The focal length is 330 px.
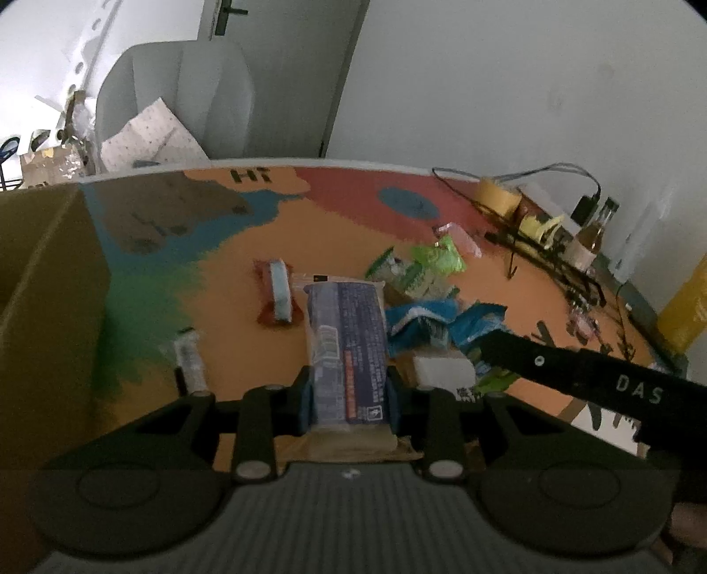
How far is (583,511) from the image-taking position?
0.125 feet

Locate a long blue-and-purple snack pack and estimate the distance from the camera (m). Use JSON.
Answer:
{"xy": [347, 349], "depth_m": 0.139}

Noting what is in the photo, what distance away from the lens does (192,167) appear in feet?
1.264

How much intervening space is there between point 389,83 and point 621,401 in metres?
1.618

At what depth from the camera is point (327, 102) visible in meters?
1.733

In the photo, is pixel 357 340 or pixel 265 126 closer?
pixel 357 340

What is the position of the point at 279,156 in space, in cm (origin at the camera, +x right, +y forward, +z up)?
(-43.3, 188.5, 86.2)

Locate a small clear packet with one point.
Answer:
[190, 360]

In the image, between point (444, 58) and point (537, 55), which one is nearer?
point (537, 55)

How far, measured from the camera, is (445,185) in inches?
22.08

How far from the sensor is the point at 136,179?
13.33 inches

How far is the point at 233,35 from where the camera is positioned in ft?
3.970

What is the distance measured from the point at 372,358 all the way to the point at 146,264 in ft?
0.723

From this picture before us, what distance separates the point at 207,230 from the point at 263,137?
1732 millimetres

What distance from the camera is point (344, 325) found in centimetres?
14.5

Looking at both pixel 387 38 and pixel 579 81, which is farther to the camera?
pixel 387 38

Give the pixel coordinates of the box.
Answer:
[44,283]

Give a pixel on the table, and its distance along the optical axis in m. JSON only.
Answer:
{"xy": [230, 274], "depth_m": 0.263}

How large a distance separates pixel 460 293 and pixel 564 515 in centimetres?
29.9

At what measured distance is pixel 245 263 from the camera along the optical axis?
277 millimetres

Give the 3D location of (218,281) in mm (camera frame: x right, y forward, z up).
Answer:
(-106, 253, 11)
